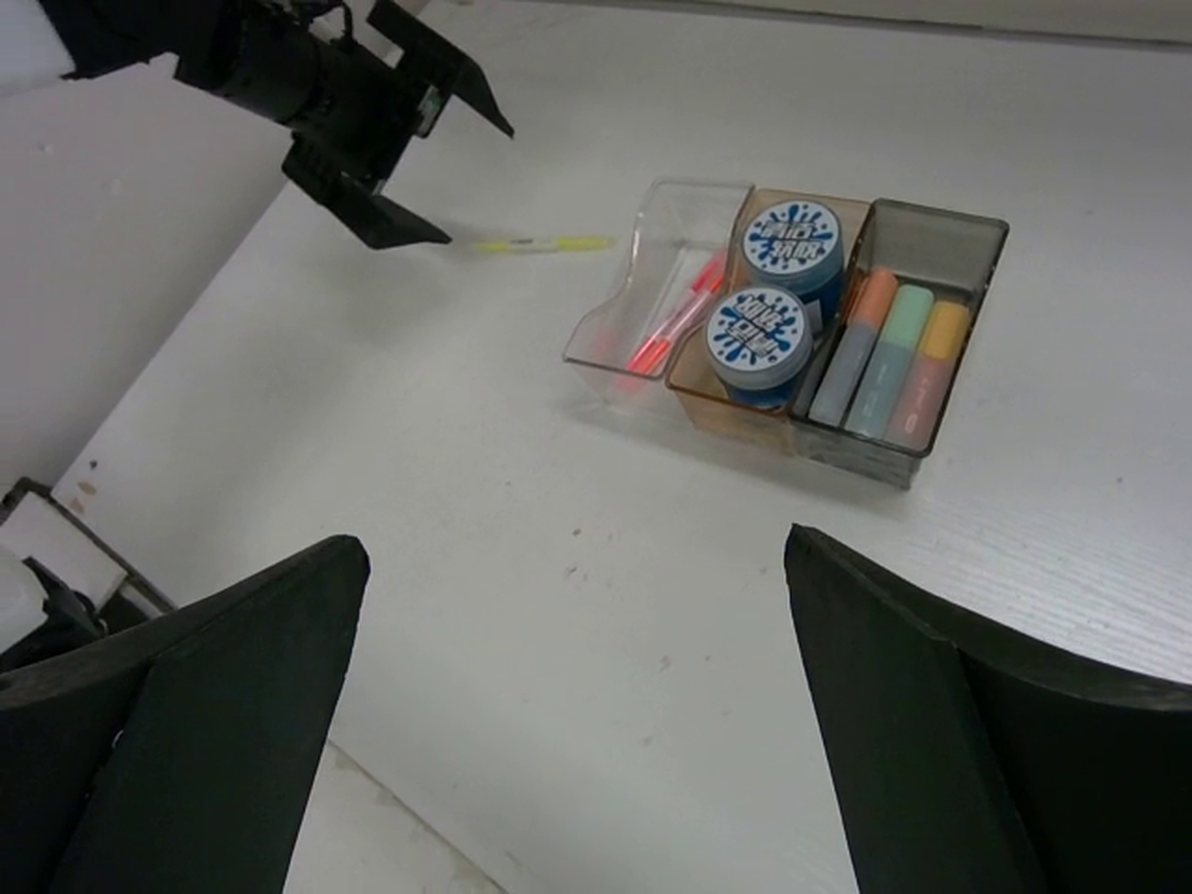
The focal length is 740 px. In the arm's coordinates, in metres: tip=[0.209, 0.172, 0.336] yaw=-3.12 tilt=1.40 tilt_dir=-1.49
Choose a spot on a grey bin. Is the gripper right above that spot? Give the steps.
Grey bin: pixel (969, 228)
Going straight down, the gripper lands at: (777, 747)
Error right in the image ≈ 0.159 m
Error up in the image ≈ 0.274 m
Image right, in the arm's axes = (cos(yaw), sin(yaw)) = (cos(-3.12), sin(-3.12)) = (-1.000, -0.022)
Image up, in the arm's axes = (-sin(yaw), cos(yaw)) = (0.022, -1.000)
Move = error right × image right + error up × image up = 0.159 × (-1.000, -0.022) + 0.274 × (0.022, -1.000) = (-0.153, -0.277) m
New position = tip + move = (0.209, 0.172) + (-0.153, -0.277) = (0.056, -0.105) m
Length of the move = √((-0.153)² + (-0.277)²) = 0.316 m
Lined up (within 0.02 m)? 0.316 ≥ 0.02, so no
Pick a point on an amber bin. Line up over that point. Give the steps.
Amber bin: pixel (717, 408)
Going straight down, the gripper lands at: (777, 747)
Error right in the image ≈ -0.004 m
Error up in the image ≈ 0.186 m
Image right, in the arm's axes = (cos(yaw), sin(yaw)) = (cos(-3.12), sin(-3.12)) = (-1.000, -0.022)
Image up, in the arm's axes = (-sin(yaw), cos(yaw)) = (0.022, -1.000)
Move = error right × image right + error up × image up = -0.004 × (-1.000, -0.022) + 0.186 × (0.022, -1.000) = (0.008, -0.186) m
New position = tip + move = (0.209, 0.172) + (0.008, -0.186) = (0.217, -0.014) m
Length of the move = √(0.008² + (-0.186)²) = 0.186 m
Already lined up (within 0.02 m)? 0.186 ≥ 0.02, so no
